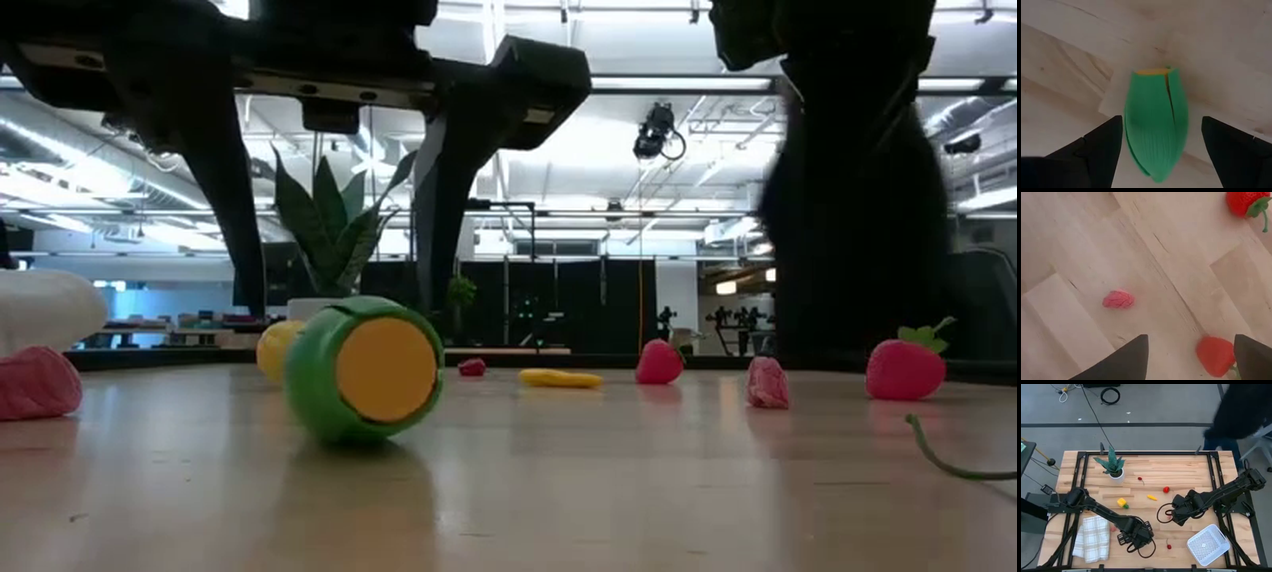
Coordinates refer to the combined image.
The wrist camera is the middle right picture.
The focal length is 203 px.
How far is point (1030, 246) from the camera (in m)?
0.205
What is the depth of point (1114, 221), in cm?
21.5
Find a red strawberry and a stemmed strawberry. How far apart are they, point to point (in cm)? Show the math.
Red strawberry: at (1215, 356), depth ≈ 21.1 cm
Stemmed strawberry: at (1248, 202), depth ≈ 20.3 cm
Gap in the image plane ≈ 16.0 cm
Depth gap = 21.1 - 20.3 = 0.8 cm
Distance = √(gap in the image plane² + depth gap²) = √(16.0² + 0.8²) = 16.0 cm
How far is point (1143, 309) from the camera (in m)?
0.224
